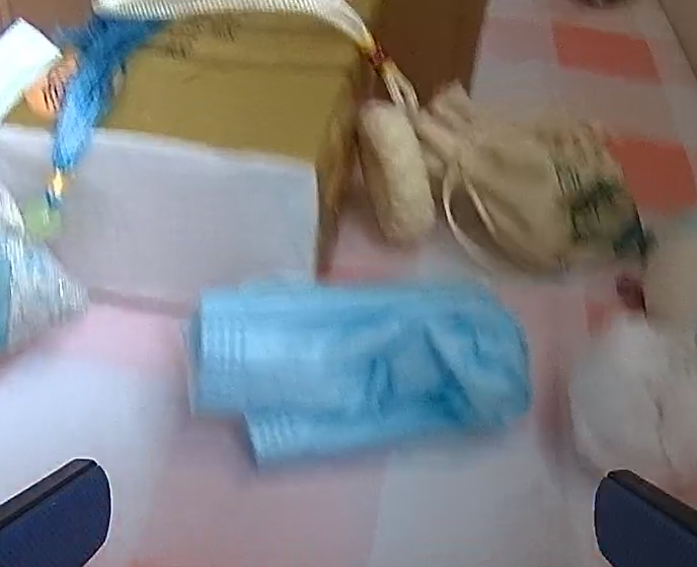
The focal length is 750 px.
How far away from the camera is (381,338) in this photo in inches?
7.19

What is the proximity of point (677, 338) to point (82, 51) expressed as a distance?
19.2cm

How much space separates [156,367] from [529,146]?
0.137 meters

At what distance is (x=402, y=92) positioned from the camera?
0.246m

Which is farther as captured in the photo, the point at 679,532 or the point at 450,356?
the point at 450,356

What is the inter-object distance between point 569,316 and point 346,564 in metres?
0.109

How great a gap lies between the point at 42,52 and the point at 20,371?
15.0cm

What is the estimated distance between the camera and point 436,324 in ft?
0.599

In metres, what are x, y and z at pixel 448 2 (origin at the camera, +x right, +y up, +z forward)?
(0.039, 0.110, 0.282)

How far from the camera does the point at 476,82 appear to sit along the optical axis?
1.111ft

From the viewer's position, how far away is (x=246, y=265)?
20.7cm

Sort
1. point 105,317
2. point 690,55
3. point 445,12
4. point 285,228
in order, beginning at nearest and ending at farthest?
point 285,228 < point 105,317 < point 445,12 < point 690,55

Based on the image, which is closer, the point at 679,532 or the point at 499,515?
the point at 679,532

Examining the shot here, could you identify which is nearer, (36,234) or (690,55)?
(36,234)

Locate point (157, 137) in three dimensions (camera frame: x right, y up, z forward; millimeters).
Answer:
(-49, 37, 187)

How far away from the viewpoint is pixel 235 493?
181 mm

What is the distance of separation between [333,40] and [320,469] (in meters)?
0.132

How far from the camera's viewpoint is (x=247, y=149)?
186mm

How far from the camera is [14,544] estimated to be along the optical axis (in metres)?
0.096

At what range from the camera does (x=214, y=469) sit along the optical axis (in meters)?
0.186

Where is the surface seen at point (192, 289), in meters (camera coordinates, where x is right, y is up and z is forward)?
(-0.045, -0.002, 0.216)

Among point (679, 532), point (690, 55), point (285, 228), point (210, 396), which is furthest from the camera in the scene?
point (690, 55)
